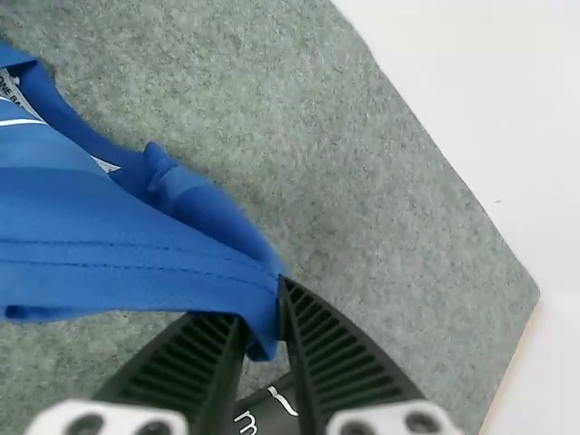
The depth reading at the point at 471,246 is 45.5 cm.
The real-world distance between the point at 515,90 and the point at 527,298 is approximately 29.4 cm.
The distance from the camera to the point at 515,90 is 33.9 cm.
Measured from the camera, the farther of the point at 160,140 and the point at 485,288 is the point at 485,288.
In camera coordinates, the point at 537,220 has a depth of 44.0 cm.
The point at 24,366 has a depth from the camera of 24.0 cm.
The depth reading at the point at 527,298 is 51.7 cm.
